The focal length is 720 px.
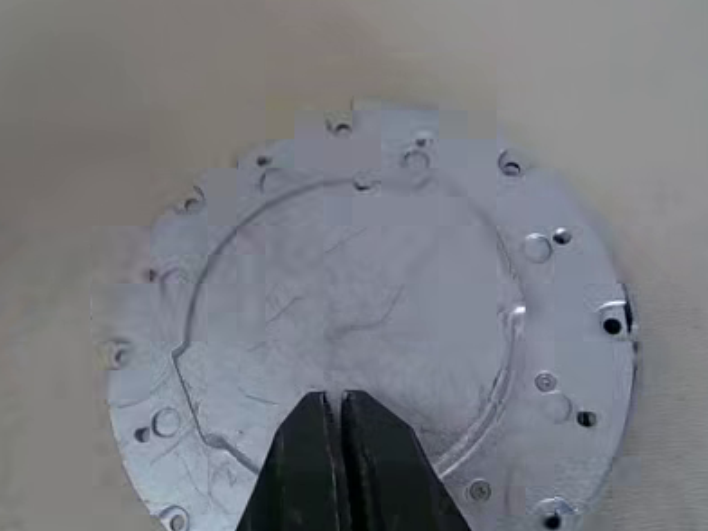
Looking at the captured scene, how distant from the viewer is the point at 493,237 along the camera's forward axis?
11.9cm

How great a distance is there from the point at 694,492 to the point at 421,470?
8.8cm

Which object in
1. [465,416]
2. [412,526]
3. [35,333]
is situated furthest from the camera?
[35,333]

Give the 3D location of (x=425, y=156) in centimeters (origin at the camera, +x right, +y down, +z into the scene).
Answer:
(1.2, -1.9, 12.8)

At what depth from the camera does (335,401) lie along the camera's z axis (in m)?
0.11

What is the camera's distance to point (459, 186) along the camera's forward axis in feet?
0.41

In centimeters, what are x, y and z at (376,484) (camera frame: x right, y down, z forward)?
(0.2, 2.3, 7.4)

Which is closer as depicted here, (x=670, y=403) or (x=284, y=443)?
(x=284, y=443)

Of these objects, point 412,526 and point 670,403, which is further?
point 670,403

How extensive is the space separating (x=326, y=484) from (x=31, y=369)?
0.500 feet

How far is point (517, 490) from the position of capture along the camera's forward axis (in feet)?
0.35

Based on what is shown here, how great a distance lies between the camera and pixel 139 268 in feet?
0.42

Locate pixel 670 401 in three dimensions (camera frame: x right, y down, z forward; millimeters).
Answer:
(62, 27, 149)

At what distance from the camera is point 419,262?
0.389 feet

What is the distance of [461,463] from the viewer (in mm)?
107

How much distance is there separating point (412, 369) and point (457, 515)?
0.131 ft

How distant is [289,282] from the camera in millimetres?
121

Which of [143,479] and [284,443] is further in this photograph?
[143,479]

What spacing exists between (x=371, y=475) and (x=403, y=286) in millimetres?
46

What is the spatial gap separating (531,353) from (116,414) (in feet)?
0.22

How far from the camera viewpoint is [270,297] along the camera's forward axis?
121 mm

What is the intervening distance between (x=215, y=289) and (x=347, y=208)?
0.03m

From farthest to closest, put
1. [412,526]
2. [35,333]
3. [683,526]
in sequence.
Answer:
[35,333] > [683,526] > [412,526]
